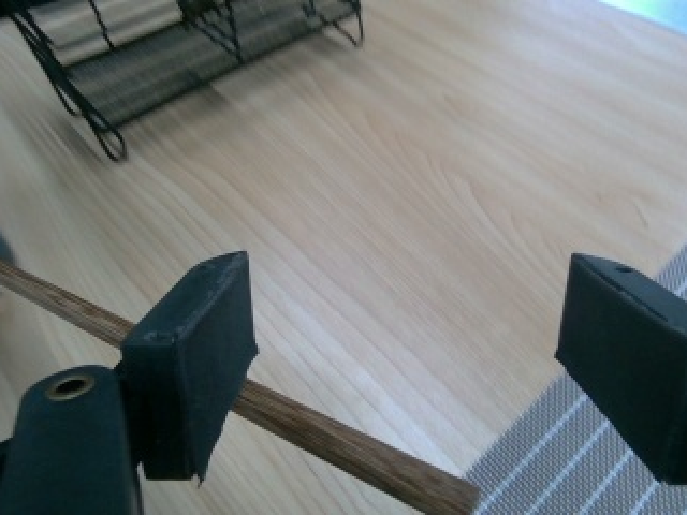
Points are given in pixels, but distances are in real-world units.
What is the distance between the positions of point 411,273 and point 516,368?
6.8 cm

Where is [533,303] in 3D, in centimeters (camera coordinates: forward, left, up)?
(22.5, -9.4, -2.3)

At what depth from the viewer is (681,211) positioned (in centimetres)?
25.7

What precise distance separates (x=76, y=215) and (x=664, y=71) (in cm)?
41.7

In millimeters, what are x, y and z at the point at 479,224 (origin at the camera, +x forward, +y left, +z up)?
(256, -76, 18)

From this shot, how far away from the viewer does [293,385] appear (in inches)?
8.12

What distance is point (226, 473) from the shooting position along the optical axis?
18.6 centimetres

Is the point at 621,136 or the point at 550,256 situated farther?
the point at 621,136

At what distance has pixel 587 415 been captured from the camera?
19.2 cm

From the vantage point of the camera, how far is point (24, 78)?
0.36 meters

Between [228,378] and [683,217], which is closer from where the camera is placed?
[228,378]

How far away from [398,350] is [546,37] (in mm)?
306

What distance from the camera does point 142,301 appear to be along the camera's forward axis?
0.773 ft

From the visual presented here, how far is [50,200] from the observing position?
0.918 ft

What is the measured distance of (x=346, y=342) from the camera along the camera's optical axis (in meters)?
0.22

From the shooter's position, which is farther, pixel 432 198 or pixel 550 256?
pixel 432 198

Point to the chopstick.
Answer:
[342, 436]

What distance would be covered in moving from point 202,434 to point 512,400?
0.522 feet
